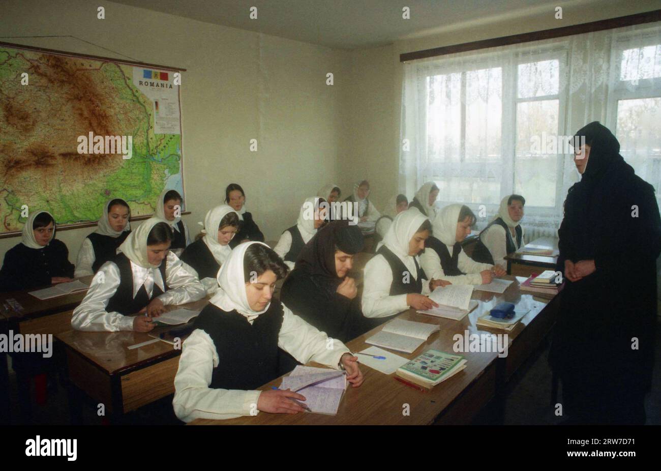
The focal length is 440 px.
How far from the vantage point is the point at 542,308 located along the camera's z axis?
97.7 inches

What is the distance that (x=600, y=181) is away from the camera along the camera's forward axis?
90.5 inches

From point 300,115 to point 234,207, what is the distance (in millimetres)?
1945

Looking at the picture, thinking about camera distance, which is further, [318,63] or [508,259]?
[318,63]

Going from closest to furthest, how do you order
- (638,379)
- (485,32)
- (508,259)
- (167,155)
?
(638,379), (508,259), (167,155), (485,32)

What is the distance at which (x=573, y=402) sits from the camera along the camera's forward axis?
2.40 m

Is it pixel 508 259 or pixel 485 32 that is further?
pixel 485 32

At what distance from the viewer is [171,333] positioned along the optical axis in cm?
210

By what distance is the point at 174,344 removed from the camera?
2.02 meters

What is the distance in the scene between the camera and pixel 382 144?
21.3ft

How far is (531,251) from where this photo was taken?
392 cm

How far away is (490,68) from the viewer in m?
5.34

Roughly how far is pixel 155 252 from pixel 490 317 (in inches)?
73.0

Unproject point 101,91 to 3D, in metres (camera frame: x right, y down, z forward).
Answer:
(-2.10, -1.32, 4.02)

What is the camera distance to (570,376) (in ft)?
7.88

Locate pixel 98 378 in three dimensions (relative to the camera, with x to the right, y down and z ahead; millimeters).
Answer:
(-1007, 621, 1898)

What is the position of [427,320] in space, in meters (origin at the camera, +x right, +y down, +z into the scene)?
(0.51, 0.44, 2.27)

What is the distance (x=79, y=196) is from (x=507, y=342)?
3.71 meters

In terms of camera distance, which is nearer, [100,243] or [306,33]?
[100,243]

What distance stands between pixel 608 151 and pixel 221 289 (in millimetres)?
2082

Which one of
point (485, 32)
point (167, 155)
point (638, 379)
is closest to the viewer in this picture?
point (638, 379)

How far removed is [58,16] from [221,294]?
3.49 meters

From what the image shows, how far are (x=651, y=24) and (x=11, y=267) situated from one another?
20.0ft
